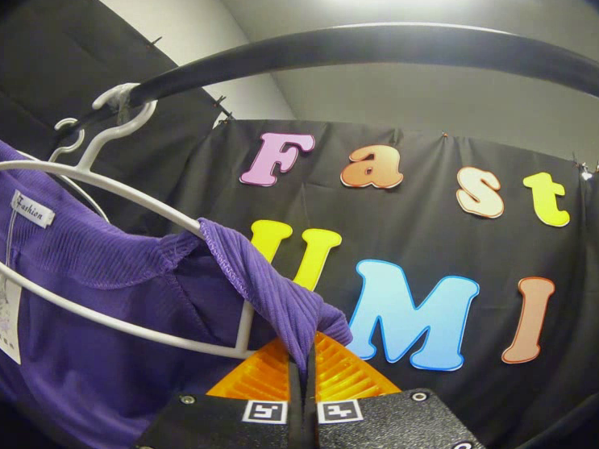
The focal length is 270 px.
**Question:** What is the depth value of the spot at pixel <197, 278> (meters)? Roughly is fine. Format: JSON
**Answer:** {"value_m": 0.15}

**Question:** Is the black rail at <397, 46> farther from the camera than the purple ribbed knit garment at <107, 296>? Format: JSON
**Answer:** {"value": false}

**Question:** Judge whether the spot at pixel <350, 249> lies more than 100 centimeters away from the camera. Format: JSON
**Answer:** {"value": false}

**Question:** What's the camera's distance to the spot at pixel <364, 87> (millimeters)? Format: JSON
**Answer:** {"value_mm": 2126}

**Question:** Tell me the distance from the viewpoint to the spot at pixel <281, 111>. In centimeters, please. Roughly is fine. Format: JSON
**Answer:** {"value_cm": 273}

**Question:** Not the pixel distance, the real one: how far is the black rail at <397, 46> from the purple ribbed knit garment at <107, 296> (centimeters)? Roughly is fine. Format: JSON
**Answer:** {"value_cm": 22}

